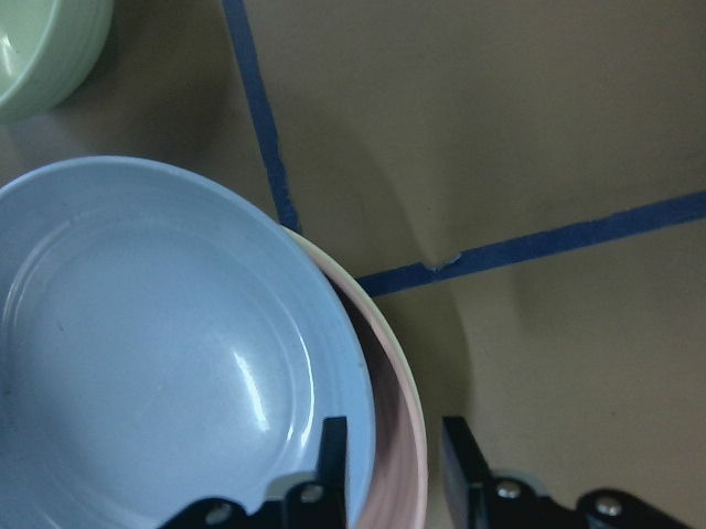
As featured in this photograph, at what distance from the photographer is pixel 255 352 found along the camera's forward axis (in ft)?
0.708

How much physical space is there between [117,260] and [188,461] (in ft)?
0.314

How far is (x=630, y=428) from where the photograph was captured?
0.204 meters

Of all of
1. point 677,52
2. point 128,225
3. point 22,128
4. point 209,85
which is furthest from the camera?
point 22,128

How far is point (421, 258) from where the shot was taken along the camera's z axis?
8.63 inches

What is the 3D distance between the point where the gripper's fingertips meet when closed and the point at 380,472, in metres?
0.055

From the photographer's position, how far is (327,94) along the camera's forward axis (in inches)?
8.84

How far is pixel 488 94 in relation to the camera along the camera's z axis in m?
0.207

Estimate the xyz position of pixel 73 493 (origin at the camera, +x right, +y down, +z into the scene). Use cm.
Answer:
(-13.7, 11.1, 24.2)

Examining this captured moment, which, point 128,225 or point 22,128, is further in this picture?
point 22,128

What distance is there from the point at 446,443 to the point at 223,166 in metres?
0.162

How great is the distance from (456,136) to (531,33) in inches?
1.89

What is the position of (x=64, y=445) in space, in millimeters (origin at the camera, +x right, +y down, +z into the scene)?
(-142, 89, 244)

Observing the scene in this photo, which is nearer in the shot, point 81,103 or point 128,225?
point 128,225

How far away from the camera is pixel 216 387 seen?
0.224 metres

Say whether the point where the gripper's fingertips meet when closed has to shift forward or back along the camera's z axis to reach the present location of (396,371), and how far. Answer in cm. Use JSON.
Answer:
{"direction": "forward", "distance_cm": 3.4}

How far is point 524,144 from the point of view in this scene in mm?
205

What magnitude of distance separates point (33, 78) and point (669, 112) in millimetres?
245

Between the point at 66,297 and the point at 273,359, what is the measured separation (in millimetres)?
102

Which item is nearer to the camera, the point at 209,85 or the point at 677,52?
the point at 677,52

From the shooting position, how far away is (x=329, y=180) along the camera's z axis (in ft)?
0.746

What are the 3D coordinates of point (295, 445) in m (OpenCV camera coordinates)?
(-0.027, 0.078, 0.214)

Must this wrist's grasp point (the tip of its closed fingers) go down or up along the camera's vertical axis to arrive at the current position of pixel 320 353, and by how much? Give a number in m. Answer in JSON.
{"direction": "up", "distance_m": 0.024}

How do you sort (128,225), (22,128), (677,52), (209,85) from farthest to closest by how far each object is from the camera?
1. (22,128)
2. (209,85)
3. (128,225)
4. (677,52)

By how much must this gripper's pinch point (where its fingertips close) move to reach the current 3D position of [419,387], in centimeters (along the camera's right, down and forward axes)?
(1.6, -0.4, 6.4)

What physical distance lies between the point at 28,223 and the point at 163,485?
131 mm

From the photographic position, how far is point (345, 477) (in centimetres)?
13.6
